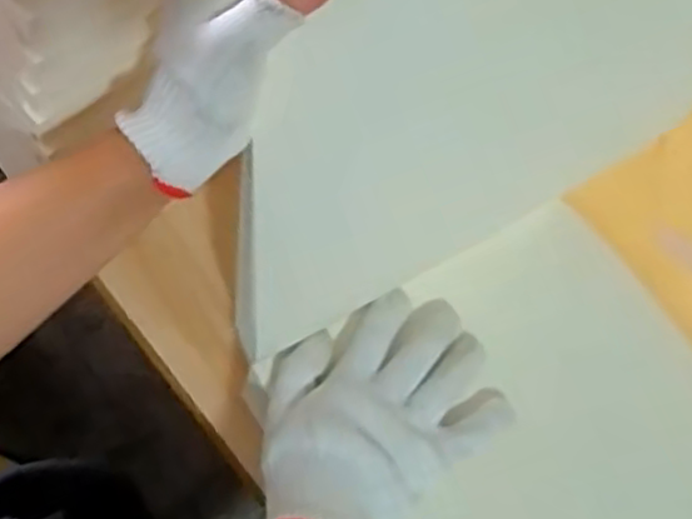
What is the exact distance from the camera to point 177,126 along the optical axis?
1.175ft

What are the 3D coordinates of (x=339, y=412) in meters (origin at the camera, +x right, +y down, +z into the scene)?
(-0.007, 0.087, 0.504)

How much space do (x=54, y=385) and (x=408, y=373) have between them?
1008mm

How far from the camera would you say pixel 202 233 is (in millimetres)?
686

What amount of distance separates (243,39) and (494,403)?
1.014ft

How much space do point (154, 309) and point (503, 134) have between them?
0.997ft

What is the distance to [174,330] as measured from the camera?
633 mm

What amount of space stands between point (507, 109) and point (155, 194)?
0.196m

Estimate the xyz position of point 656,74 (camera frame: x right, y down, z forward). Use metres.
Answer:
(0.158, -0.099, 0.461)

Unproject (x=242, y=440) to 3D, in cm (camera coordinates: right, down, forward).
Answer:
(-7.6, 12.5, 59.4)

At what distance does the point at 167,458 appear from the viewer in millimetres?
1363

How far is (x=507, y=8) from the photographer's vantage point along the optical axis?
389 mm

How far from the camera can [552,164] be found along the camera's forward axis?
0.507 metres

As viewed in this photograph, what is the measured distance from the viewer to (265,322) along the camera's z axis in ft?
1.692

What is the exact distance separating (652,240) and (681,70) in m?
0.253

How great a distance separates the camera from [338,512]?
477 mm

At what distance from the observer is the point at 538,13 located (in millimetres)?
397
